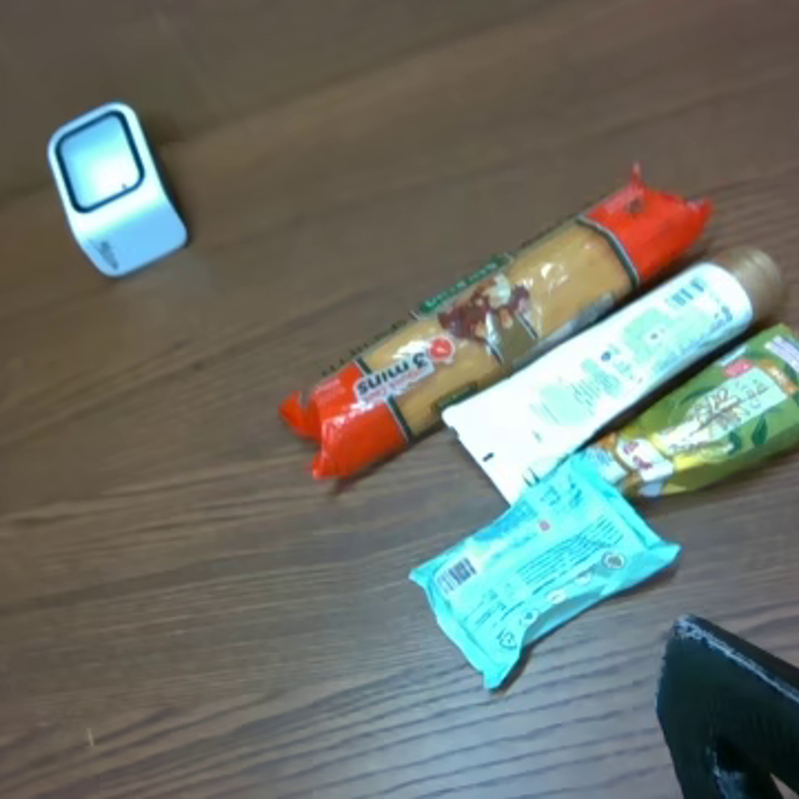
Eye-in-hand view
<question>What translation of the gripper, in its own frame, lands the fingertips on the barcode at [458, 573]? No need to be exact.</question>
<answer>Using the gripper's own axes, the move from the fingertips to the barcode at [458, 573] is 0.09 m right, 0.20 m down and 0.27 m forward.</answer>
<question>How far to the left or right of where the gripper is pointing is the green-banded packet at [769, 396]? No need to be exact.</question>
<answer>It's 0.25 m right.</answer>
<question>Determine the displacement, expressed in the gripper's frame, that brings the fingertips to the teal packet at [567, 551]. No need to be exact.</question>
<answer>It's 0.14 m right, 0.17 m down and 0.26 m forward in the gripper's frame.</answer>
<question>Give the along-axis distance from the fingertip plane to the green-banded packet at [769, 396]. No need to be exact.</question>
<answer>Around 0.28 m to go.</answer>
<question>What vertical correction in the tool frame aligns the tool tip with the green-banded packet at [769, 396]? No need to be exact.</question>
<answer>You'd move 0.09 m down.</answer>
